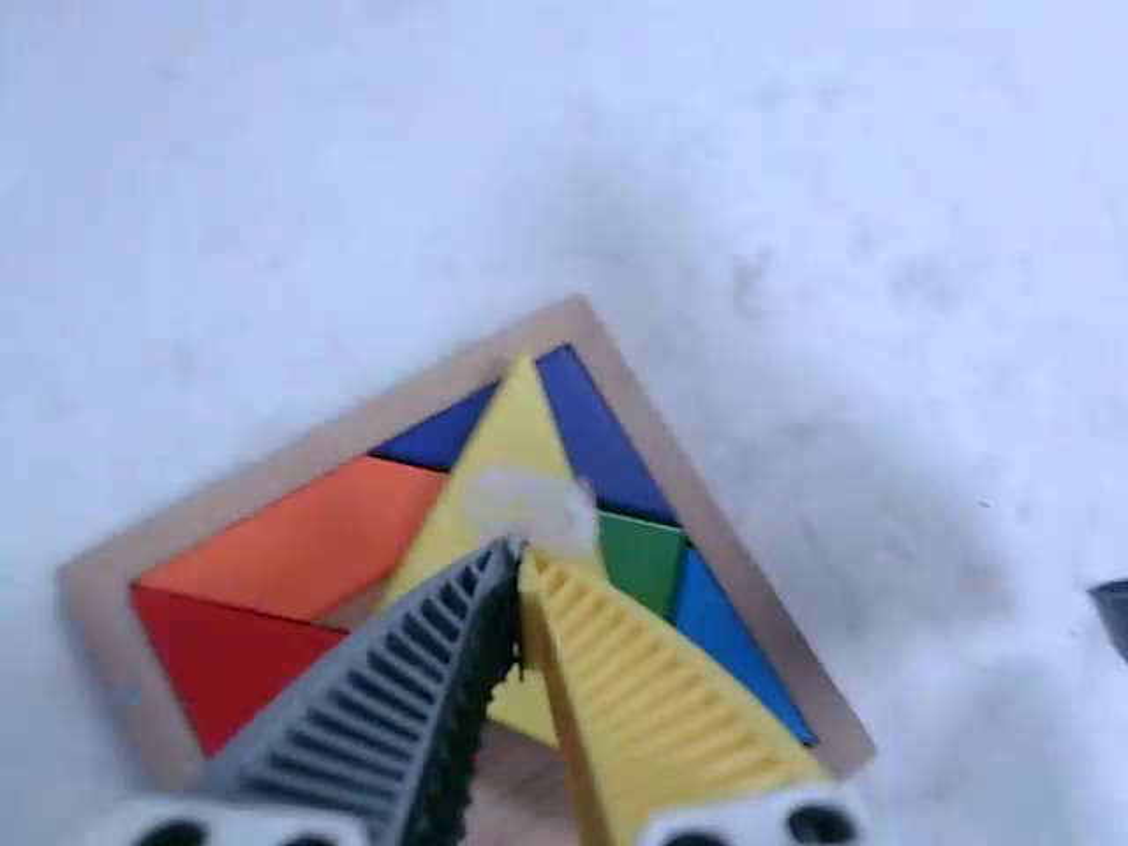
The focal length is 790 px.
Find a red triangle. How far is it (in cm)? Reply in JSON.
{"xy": [230, 660], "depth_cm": 15.4}
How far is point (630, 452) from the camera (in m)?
0.17
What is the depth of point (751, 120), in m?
0.21
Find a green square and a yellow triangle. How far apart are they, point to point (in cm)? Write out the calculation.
Green square: at (640, 550), depth ≈ 16.7 cm
Yellow triangle: at (515, 436), depth ≈ 17.0 cm
Offset across the image ≈ 3.6 cm
Depth offset = 17.0 - 16.7 = 0.3 cm
Distance = √(offset across the image² + depth offset²) = √(3.6² + 0.3²) = 3.6 cm
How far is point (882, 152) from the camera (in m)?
0.22
